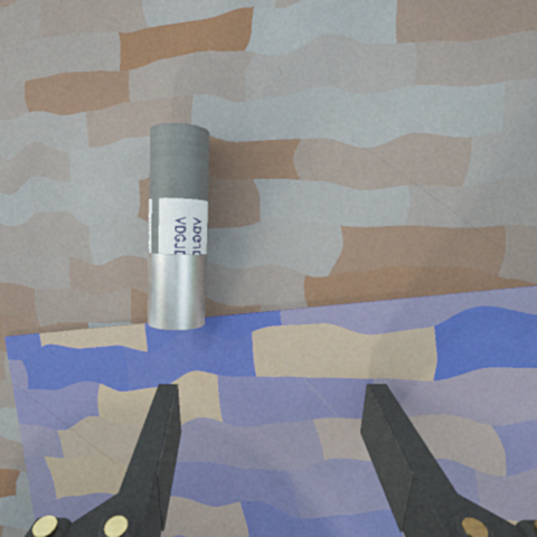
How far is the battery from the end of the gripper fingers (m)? The battery is located 0.070 metres from the end effector's fingertips.
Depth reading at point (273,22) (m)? The distance from the camera to point (273,22) is 0.139 metres.
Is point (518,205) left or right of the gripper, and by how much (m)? The horizontal offset in the image from the tool tip to point (518,205) is 0.076 metres to the right.
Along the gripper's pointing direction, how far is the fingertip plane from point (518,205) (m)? Along where the gripper points, the separation between its tips and point (518,205) is 0.014 metres.
